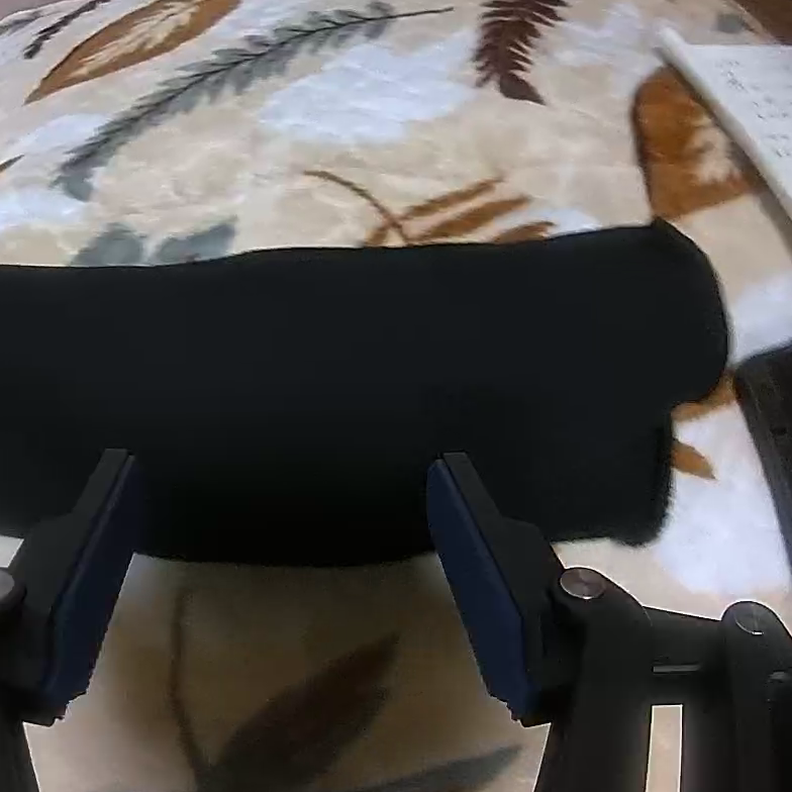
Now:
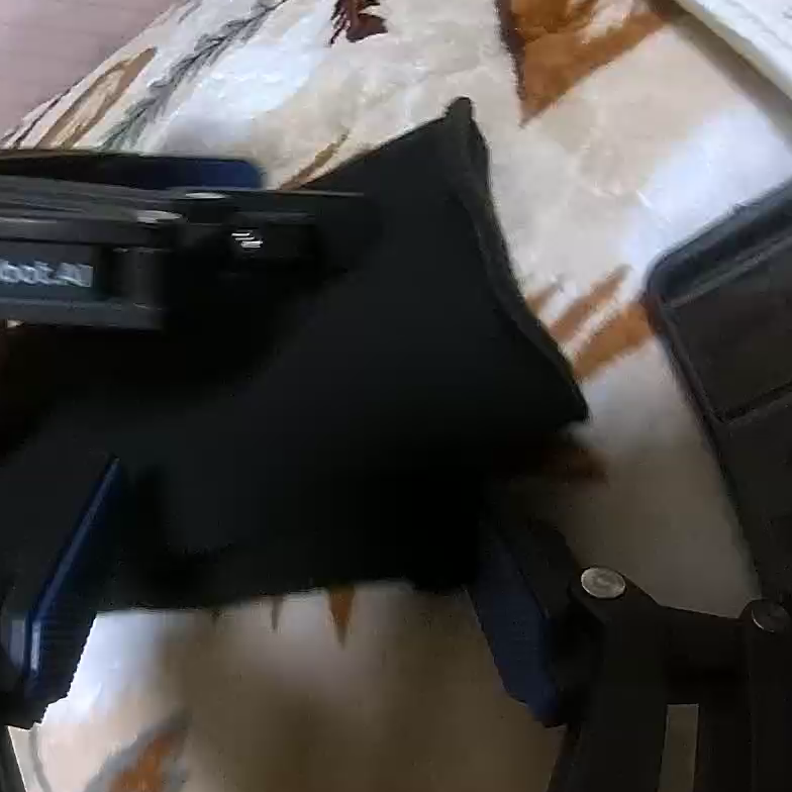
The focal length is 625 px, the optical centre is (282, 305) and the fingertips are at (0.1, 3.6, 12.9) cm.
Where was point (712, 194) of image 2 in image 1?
[773, 326]
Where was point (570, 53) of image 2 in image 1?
[684, 185]
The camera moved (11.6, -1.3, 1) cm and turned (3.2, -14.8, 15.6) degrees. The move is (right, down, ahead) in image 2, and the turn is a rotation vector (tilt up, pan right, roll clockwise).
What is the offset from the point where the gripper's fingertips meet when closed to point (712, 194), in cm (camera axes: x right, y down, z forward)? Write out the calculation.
Same point in image 1: (773, 326)
Lens distortion: too large to triangulate
Depth ≈ 11.5 cm
Right of the camera ≈ 9.7 cm
Down from the camera ≈ -2.5 cm
Offset = (right, down, depth) - fingertips = (9.7, -2.5, 11.5) - (0.1, 3.6, 12.9) = (9.6, -6.1, -1.4) cm
Is that point where the fingertips would close? no
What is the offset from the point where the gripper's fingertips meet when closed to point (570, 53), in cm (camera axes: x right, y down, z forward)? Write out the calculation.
Same point in image 1: (684, 185)
Lens distortion: too large to triangulate
Depth ≈ 16.7 cm
Right of the camera ≈ 8.9 cm
Down from the camera ≈ -7.8 cm
Offset = (right, down, depth) - fingertips = (8.9, -7.8, 16.7) - (0.1, 3.6, 12.9) = (8.8, -11.4, 3.8) cm
Is that point where the fingertips would close? no
